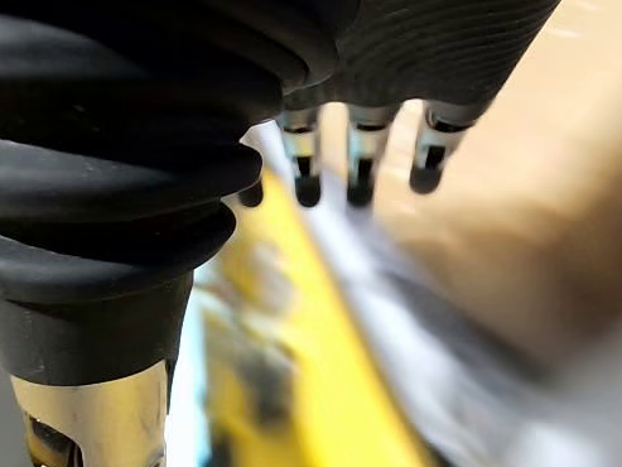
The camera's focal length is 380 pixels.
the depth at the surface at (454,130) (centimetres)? 12.4cm.
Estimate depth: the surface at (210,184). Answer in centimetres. 5.9cm or so.
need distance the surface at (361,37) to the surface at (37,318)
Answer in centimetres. It comes to 7.5cm.
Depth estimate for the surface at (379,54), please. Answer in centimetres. The depth is 8.4cm.
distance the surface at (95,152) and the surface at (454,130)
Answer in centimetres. My estimate is 10.6cm.
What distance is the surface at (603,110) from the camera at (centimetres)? It's 17.0cm away.
